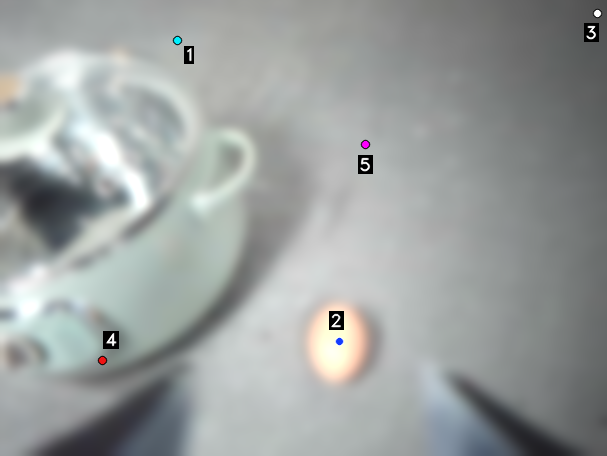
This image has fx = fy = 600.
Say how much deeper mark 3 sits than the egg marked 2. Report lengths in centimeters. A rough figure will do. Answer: 22 cm
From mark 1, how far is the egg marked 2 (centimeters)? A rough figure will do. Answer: 49 cm
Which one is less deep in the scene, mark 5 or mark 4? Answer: mark 4
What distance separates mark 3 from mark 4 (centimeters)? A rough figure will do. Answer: 59 cm
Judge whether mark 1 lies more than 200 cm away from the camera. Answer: no
